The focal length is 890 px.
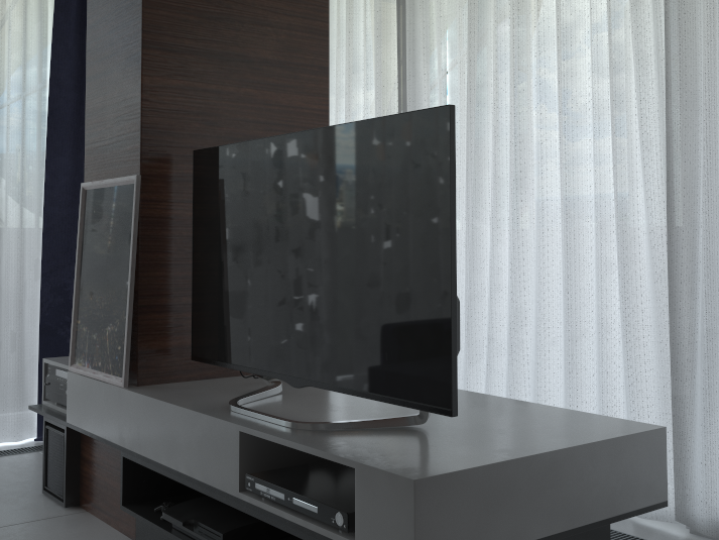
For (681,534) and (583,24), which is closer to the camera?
(681,534)

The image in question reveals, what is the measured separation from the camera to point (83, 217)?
331 centimetres

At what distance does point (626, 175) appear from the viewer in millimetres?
3219

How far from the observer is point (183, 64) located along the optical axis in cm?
304

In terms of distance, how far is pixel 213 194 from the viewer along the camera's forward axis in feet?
9.40

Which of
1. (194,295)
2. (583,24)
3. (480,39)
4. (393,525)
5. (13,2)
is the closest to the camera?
(393,525)

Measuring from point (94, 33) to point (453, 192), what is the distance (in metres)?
1.88

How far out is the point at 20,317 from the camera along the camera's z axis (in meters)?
4.37

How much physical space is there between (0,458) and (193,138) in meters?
1.97

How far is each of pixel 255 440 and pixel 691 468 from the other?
1544 mm

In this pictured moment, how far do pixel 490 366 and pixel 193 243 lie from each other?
144 centimetres

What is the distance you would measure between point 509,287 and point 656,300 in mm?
643

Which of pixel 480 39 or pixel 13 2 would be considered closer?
pixel 480 39

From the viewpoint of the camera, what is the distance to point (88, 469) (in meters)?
3.31

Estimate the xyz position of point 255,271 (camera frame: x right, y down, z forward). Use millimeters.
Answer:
(-312, 2, 2670)

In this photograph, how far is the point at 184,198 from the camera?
3.06 m

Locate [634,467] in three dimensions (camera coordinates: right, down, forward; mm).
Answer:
(681, 486, 2283)

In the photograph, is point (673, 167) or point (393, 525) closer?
point (393, 525)

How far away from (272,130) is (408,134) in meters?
1.25

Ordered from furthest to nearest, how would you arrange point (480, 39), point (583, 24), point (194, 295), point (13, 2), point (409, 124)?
point (13, 2) > point (480, 39) > point (583, 24) > point (194, 295) > point (409, 124)

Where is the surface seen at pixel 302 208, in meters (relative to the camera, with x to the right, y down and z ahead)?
(-0.16, -0.17, 2.47)

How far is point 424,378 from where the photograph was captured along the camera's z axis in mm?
2099

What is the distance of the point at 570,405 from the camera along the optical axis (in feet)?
11.2
